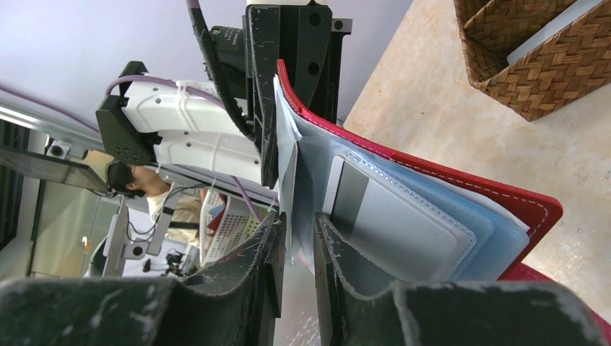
**Question:** Need depth of the point at (573, 75) from the camera. (in centimeters) Round it.
**Answer:** It's about 25 cm away.

**Question:** What is the range offset of the point at (51, 109) behind the point at (531, 202)? (in centimeters) Round it.
**Answer:** Looks like 61 cm.

**Question:** What's the camera depth reading for the point at (287, 108)? (in centimeters) Round it.
**Answer:** I'd say 15 cm.

**Question:** What depth would a depth sensor at the camera report for the point at (502, 213)? (in centimeters) Round it.
**Answer:** 10 cm, roughly.

**Question:** Work out how far the point at (90, 67) is from the camera's viewpoint. (in centimeters) Round it.
**Answer:** Roughly 67 cm.

**Question:** Could you tell me how far apart the point at (573, 75) and the point at (112, 40) really are? (in centimeters) Round it.
**Answer:** Just about 77 cm.

